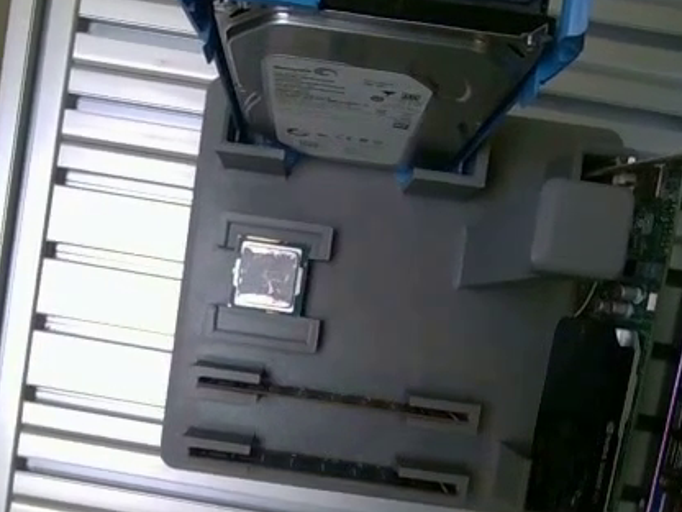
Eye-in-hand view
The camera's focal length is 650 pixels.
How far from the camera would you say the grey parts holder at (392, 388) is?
34.0cm
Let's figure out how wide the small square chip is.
3.5cm
